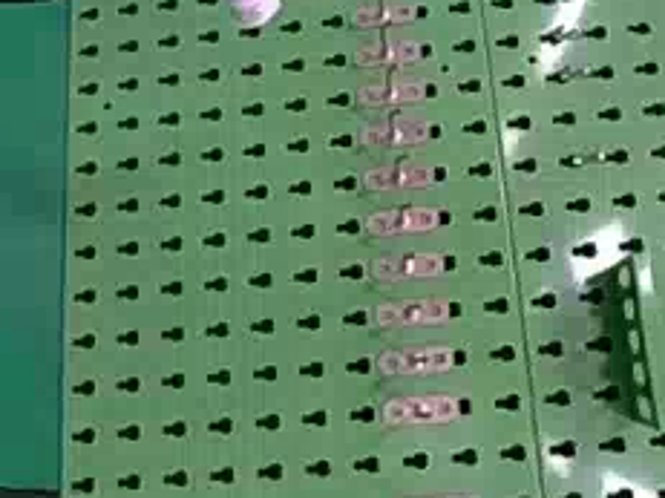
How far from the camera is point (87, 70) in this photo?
0.765 m

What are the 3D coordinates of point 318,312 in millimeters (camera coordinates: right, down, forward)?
(-14, 68, 671)

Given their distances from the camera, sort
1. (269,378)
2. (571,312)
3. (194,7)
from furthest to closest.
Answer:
(194,7) → (269,378) → (571,312)

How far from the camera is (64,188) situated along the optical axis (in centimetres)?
73.9

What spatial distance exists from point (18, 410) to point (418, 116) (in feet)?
1.683

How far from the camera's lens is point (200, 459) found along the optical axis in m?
0.661

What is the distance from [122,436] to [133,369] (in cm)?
7.1

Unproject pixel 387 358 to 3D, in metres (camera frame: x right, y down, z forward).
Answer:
(0.058, 0.114, 0.650)

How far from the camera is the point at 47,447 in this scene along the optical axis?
665 millimetres

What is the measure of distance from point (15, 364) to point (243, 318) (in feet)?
0.733

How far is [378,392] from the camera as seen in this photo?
648mm

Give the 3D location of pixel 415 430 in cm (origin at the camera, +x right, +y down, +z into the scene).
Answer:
(8.7, 18.6, 63.5)

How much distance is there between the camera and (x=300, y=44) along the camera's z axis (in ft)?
2.409

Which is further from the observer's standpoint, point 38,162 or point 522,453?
point 38,162

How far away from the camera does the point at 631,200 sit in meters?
0.655

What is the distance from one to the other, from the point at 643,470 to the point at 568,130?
14.27 inches

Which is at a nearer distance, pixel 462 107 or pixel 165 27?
pixel 462 107

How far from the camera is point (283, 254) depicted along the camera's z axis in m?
0.689

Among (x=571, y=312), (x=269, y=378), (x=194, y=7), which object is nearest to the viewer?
(x=571, y=312)

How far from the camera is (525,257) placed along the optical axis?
665 mm

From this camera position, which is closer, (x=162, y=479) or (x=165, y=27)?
(x=162, y=479)

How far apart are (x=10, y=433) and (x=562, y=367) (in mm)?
546

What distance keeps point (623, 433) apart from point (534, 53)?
423mm
